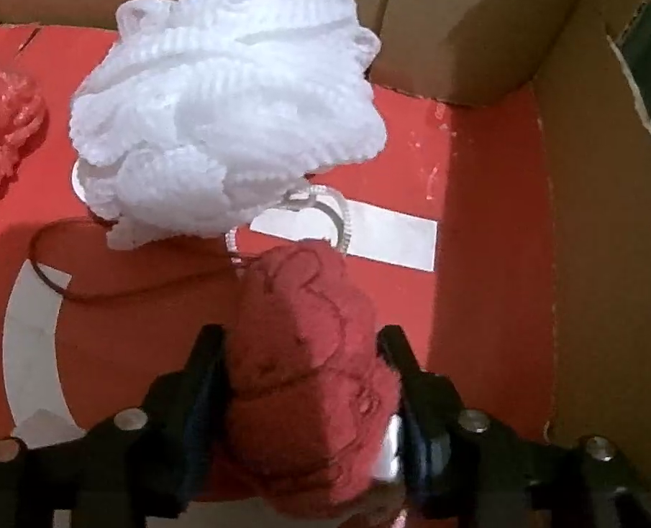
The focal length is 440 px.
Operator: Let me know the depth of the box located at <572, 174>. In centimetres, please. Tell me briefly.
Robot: The box located at <572, 174> lies at roughly 12.3cm from the camera.
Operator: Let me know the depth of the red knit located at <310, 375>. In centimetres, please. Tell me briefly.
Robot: The red knit located at <310, 375> lies at roughly 9.0cm from the camera.
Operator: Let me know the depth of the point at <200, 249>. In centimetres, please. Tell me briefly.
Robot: The point at <200, 249> lies at roughly 14.1cm from the camera.
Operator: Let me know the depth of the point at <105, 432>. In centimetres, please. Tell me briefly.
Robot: The point at <105, 432> lies at roughly 7.2cm from the camera.
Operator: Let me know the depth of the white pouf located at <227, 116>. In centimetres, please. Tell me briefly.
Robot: The white pouf located at <227, 116> lies at roughly 9.1cm from the camera.
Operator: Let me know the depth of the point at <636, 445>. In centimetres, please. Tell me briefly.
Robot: The point at <636, 445> lies at roughly 7.0cm from the camera.
